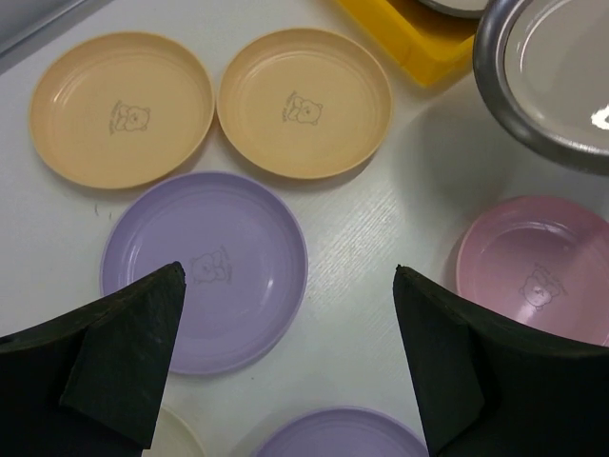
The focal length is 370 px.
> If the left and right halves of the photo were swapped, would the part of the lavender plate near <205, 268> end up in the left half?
no
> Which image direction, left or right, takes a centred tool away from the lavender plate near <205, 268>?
right
